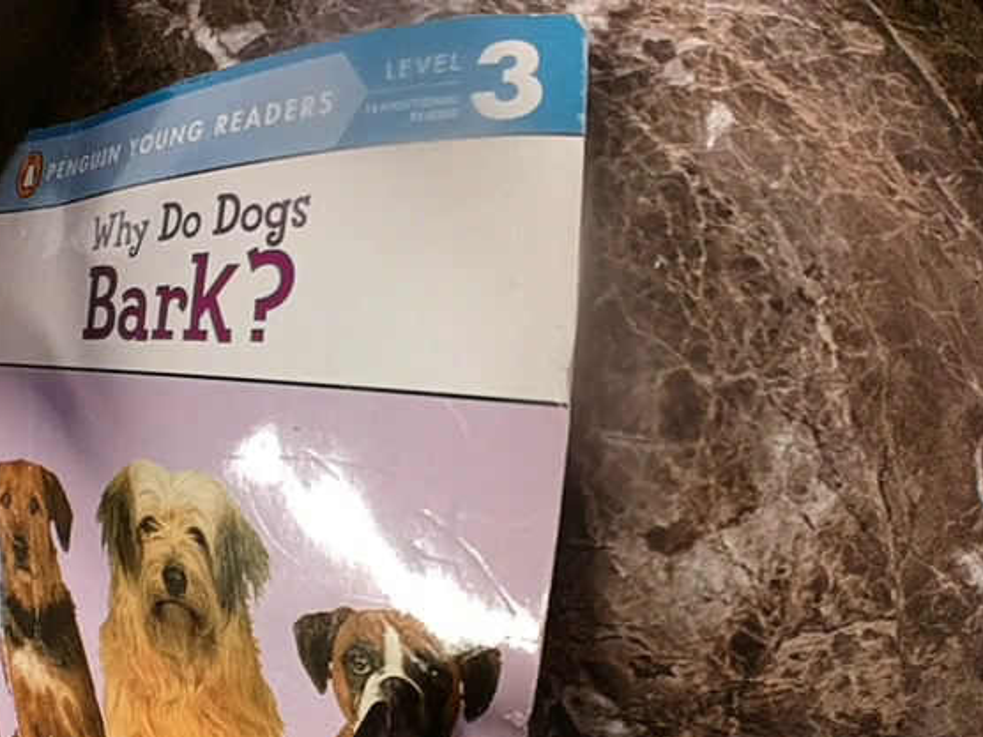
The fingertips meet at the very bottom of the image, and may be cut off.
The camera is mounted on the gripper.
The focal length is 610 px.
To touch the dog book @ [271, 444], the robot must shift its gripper 34 millimetres to the left, 41 millimetres up and 27 millimetres forward.
